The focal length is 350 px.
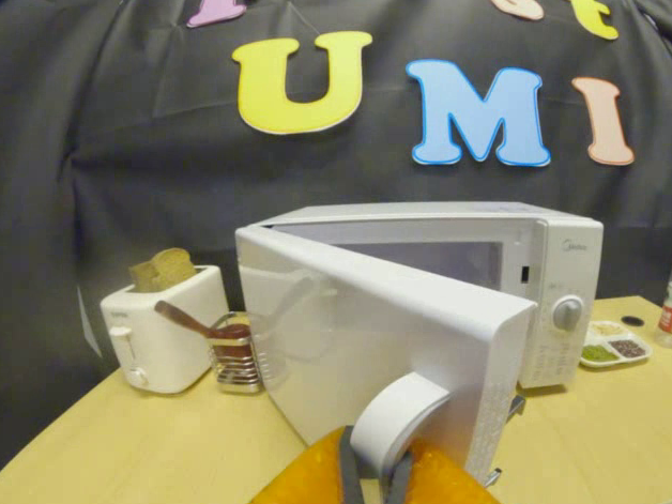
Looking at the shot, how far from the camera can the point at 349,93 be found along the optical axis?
29.20 inches

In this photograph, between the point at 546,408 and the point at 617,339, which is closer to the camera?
the point at 546,408

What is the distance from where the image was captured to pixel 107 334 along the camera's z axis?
0.81 m

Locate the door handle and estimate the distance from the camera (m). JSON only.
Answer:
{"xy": [396, 420], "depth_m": 0.110}

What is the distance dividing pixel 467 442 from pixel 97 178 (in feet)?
3.29

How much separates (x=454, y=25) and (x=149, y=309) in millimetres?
1010

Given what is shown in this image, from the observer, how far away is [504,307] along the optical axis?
11.1 centimetres

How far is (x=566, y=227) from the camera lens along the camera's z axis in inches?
12.86

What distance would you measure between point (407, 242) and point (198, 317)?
1.221 ft

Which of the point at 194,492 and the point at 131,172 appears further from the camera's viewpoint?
the point at 131,172

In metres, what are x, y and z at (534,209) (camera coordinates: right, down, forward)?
(0.305, -0.082, 0.464)

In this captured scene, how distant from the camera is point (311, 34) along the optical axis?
2.398 feet

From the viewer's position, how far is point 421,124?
747mm

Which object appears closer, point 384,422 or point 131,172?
point 384,422

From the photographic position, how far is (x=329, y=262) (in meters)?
0.20

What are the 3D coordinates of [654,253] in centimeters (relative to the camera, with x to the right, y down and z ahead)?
(92.5, -2.3, 67.9)

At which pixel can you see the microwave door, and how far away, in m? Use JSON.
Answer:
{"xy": [381, 335], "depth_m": 0.151}

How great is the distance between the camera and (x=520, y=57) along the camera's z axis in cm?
68.9

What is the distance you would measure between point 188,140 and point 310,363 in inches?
29.51
